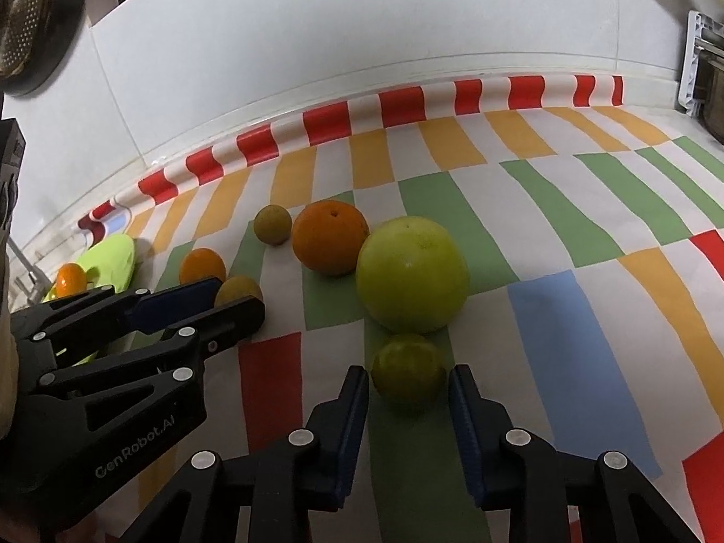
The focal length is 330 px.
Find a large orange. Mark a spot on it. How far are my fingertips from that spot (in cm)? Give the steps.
Where the fingertips would meet: pixel (410, 377), depth ~ 12.9 cm
Large orange: pixel (329, 233), depth ~ 15.9 cm
Forward = object depth - fingertip depth = 15.9 - 12.9 = 3.0 cm
Right of the fingertips ~ -4.0 cm
Down from the fingertips ~ -6.2 cm
Total distance = sqrt(forward**2 + right**2 + down**2) = sqrt(3.0**2 + (-4.0)**2 + (-6.2)**2) = 8.0 cm
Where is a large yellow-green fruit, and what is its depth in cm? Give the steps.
Location: (410, 272)
Edges: (384, 223), (437, 328)
Apparent size = sqrt((437 - 384)**2 + (328 - 223)**2) = 118 px
Actual size ~ 4.8 cm
Distance = focal length * actual size / apparent size = 330 * 4.8 / 118 = 13.4 cm
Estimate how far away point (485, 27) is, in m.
0.260
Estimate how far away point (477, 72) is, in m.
0.290
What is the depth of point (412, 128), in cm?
29.8
